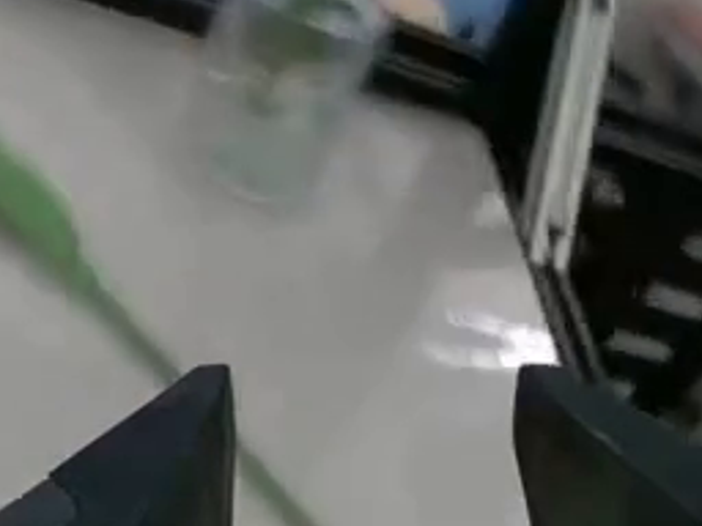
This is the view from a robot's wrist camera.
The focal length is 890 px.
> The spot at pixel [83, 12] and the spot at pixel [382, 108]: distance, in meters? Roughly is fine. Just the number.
0.16
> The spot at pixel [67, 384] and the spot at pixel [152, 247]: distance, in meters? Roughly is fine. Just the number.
0.07
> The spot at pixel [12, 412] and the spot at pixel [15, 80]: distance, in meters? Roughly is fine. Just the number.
0.17
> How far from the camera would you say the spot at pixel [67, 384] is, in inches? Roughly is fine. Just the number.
10
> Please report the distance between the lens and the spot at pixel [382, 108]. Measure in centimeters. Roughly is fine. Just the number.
48
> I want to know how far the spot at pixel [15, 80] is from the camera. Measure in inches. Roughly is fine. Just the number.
14
